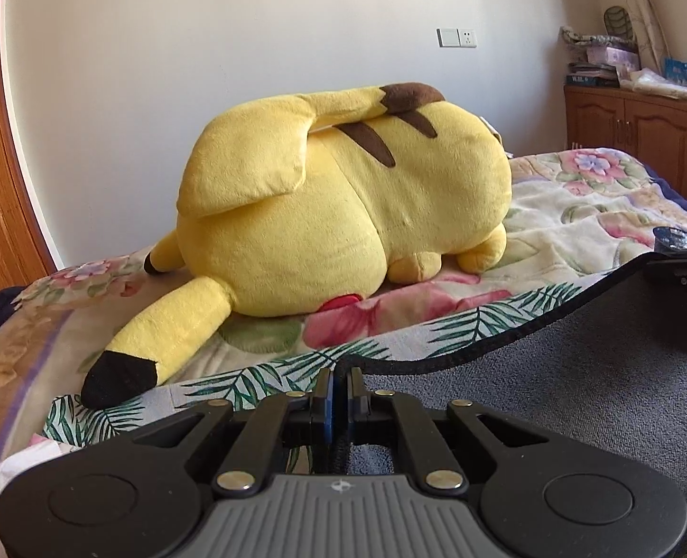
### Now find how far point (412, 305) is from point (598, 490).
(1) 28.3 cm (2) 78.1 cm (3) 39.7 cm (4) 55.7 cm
(1)

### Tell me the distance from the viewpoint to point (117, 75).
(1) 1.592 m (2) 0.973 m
(2)

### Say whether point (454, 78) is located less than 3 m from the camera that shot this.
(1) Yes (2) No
(1)

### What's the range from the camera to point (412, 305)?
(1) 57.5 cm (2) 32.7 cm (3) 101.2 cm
(2)

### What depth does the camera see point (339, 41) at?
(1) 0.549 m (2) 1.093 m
(2)

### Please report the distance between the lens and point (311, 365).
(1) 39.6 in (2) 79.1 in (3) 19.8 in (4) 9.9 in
(4)

